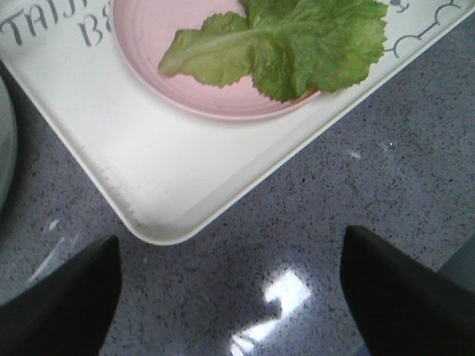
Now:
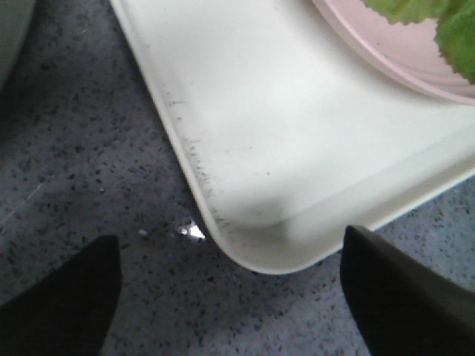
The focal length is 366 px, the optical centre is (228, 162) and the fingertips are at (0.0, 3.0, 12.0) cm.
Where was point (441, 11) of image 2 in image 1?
[247, 71]
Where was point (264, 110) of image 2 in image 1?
[157, 159]
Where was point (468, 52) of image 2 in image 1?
[274, 85]
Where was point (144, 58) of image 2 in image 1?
[78, 153]
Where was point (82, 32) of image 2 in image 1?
[49, 151]
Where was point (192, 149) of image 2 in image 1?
[117, 191]
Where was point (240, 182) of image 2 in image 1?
[150, 202]
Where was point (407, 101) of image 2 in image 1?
[247, 126]
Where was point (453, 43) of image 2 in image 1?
[264, 84]
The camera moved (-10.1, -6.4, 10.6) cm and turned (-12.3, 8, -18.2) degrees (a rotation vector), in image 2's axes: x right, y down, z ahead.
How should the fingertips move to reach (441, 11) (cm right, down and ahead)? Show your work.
Match in image 1: (247, 71)
Lens distortion: small
Without the rotation = (247, 71) rotated by (12.3, -8, 18.2) degrees = (239, -14)
Shift in x = 239 - 441 = -202 px
Pixels from centre = 239 - 228 = 11 px
Depth = (focal length * move right - pixels from centre * move ahead) / shift = (366 * (-10.1) - 11 * 10.6) / (-202) = (-3696.6 - 116.6) / (-202) = -3813.2 / (-202) = 18.9 cm
Right of the camera = (x - centre x) * depth / focal length = (441 - 228) * 18.9 / 366 = 11.0 cm
Down from the camera = (y - centre y) * depth / focal length = (11 - 162) * 18.9 / 366 = -7.8 cm
Offset = (right, down, depth) - fingertips = (11.0, -7.8, 18.9) - (0.0, 3.0, 12.0) = (11.0, -10.8, 6.9) cm
Between the fingers? no
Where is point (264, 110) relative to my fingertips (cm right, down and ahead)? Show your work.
Match in image 1: (157, 159)
Lens distortion: small
Without the rotation = (157, 159) rotated by (12.3, -8, 18.2) degrees = (117, 46)
Shift in x = 117 - 264 = -147 px
Pixels from centre = 117 - 228 = -111 px
Depth = (focal length * move right - pixels from centre * move ahead) / shift = (366 * (-10.1) - (-111) * 10.6) / (-147) = (-3696.6 - (-1176.6)) / (-147) = -2520 / (-147) = 17.1 cm
Right of the camera = (x - centre x) * depth / focal length = (264 - 228) * 17.1 / 366 = 1.7 cm
Down from the camera = (y - centre y) * depth / focal length = (110 - 162) * 17.1 / 366 = -2.4 cm
Offset = (right, down, depth) - fingertips = (1.7, -2.4, 17.1) - (0.0, 3.0, 12.0) = (1.7, -5.4, 5.1) cm
Between the fingers? no
